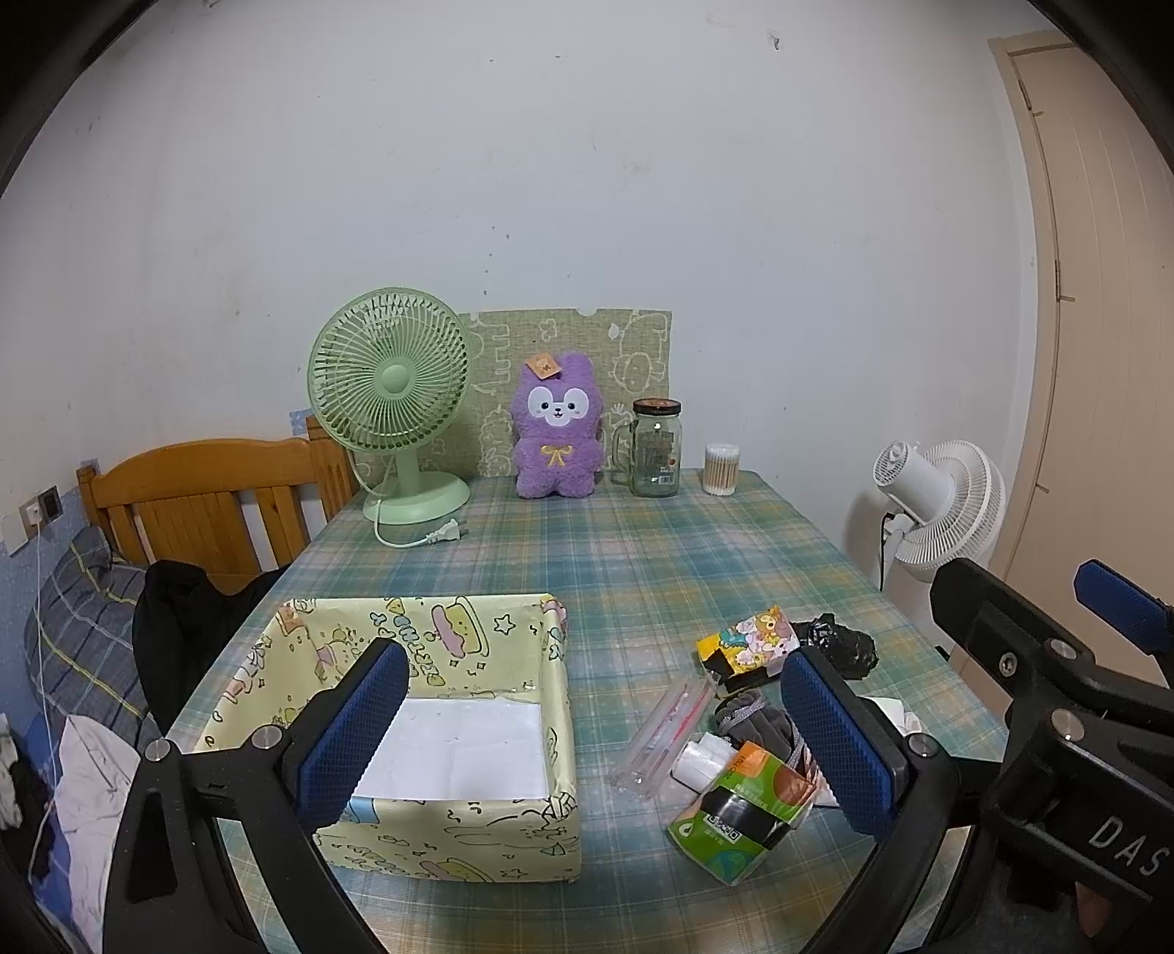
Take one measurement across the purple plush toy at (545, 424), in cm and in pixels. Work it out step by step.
Physical size ~ 12.4 cm
Edges: (516, 425), (598, 424)
Size in the image = sqrt((598 - 516)**2 + (425 - 424)**2) = 82 px
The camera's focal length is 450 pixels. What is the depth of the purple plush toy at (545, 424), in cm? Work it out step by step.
Distance from the camera = focal length * physical size / size in the image = 450 * 12.4 / 82 = 68.0 cm
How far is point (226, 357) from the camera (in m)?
0.613
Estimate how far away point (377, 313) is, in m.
0.461
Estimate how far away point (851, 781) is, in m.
0.063
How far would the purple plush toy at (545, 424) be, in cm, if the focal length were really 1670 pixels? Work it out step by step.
Distance from the camera = focal length * physical size / size in the image = 1670 * 12.4 / 82 = 252.5 cm
